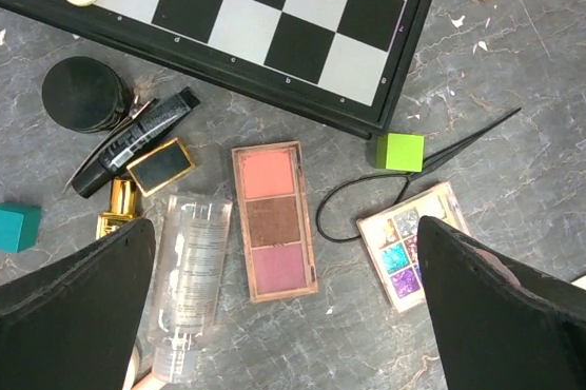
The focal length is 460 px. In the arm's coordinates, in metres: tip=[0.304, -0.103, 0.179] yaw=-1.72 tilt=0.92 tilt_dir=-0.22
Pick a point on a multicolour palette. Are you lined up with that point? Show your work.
Multicolour palette: at (274, 215)
Where the gripper would land if lowered straight down: (265, 204)
Gap right in the picture ≈ 0.006 m
Gap up in the picture ≈ -0.007 m
Picture right, in the arm's axes = (cos(yaw), sin(yaw)) = (cos(-1.72), sin(-1.72)) = (-0.149, -0.989)
Picture up, in the arm's axes = (-sin(yaw), cos(yaw)) = (0.989, -0.149)
Move = gap right × picture right + gap up × picture up = 0.006 × (-0.149, -0.989) + (-0.007) × (0.989, -0.149) = (-0.008, -0.005) m
Goal = tip + move = (0.304, -0.103) + (-0.008, -0.005) = (0.296, -0.108) m
Length of the move = √((-0.008)² + (-0.005)²) = 0.009 m
Lined up (within 0.02 m)? 0.009 < 0.02, so yes
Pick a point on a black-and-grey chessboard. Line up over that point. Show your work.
Black-and-grey chessboard: at (271, 2)
Where the gripper would land if lowered straight down: (265, 204)
Gap right in the picture ≈ 0.003 m
Gap up in the picture ≈ 0.125 m
Picture right, in the arm's axes = (cos(yaw), sin(yaw)) = (cos(-1.72), sin(-1.72)) = (-0.149, -0.989)
Picture up, in the arm's axes = (-sin(yaw), cos(yaw)) = (0.989, -0.149)
Move = gap right × picture right + gap up × picture up = 0.003 × (-0.149, -0.989) + 0.125 × (0.989, -0.149) = (0.123, -0.022) m
Goal = tip + move = (0.304, -0.103) + (0.123, -0.022) = (0.427, -0.125) m
Length of the move = √(0.123² + (-0.022)²) = 0.125 m
Lined up already (within 0.02 m)? 0.125 ≥ 0.02, so no
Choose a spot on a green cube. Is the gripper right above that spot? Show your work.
Green cube: at (11, 220)
Where the gripper would land if lowered straight down: (265, 204)
Gap right in the picture ≈ -0.156 m
Gap up in the picture ≈ -0.006 m
Picture right, in the arm's axes = (cos(yaw), sin(yaw)) = (cos(-1.72), sin(-1.72)) = (-0.149, -0.989)
Picture up, in the arm's axes = (-sin(yaw), cos(yaw)) = (0.989, -0.149)
Move = gap right × picture right + gap up × picture up = -0.156 × (-0.149, -0.989) + (-0.006) × (0.989, -0.149) = (0.017, 0.155) m
Goal = tip + move = (0.304, -0.103) + (0.017, 0.155) = (0.321, 0.052) m
Length of the move = √(0.017² + 0.155²) = 0.156 m
Lined up (within 0.02 m)? 0.156 ≥ 0.02, so no
